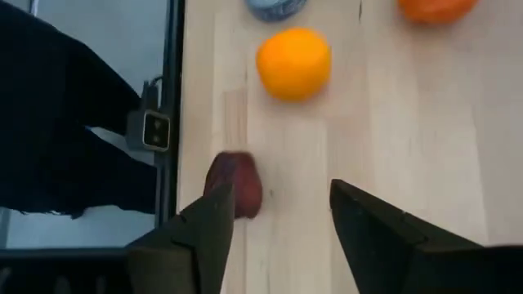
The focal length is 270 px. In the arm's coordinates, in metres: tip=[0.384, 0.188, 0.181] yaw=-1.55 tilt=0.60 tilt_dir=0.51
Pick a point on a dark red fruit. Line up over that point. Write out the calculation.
Dark red fruit: pixel (233, 167)
Where the gripper would land: (323, 189)
Gap right in the picture ≈ -0.086 m
Gap up in the picture ≈ 0.023 m
Picture right, in the arm's axes = (cos(yaw), sin(yaw)) = (cos(-1.55), sin(-1.55)) = (0.021, -1.000)
Picture up, in the arm's axes = (-sin(yaw), cos(yaw)) = (1.000, 0.021)
Move = gap right × picture right + gap up × picture up = -0.086 × (0.021, -1.000) + 0.023 × (1.000, 0.021) = (0.021, 0.086) m
Target = tip + move = (0.384, 0.188) + (0.021, 0.086) = (0.405, 0.274) m
Distance to move = √(0.021² + 0.086²) = 0.089 m
Lined up before moving (within 0.02 m)? 0.089 ≥ 0.02, so no
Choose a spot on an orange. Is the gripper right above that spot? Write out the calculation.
Orange: pixel (292, 56)
Where the gripper would land: (323, 189)
Gap right in the picture ≈ -0.018 m
Gap up in the picture ≈ 0.125 m
Picture right, in the arm's axes = (cos(yaw), sin(yaw)) = (cos(-1.55), sin(-1.55)) = (0.021, -1.000)
Picture up, in the arm's axes = (-sin(yaw), cos(yaw)) = (1.000, 0.021)
Move = gap right × picture right + gap up × picture up = -0.018 × (0.021, -1.000) + 0.125 × (1.000, 0.021) = (0.125, 0.021) m
Target = tip + move = (0.384, 0.188) + (0.125, 0.021) = (0.509, 0.209) m
Distance to move = √(0.125² + 0.021²) = 0.127 m
Lined up (within 0.02 m)? 0.127 ≥ 0.02, so no
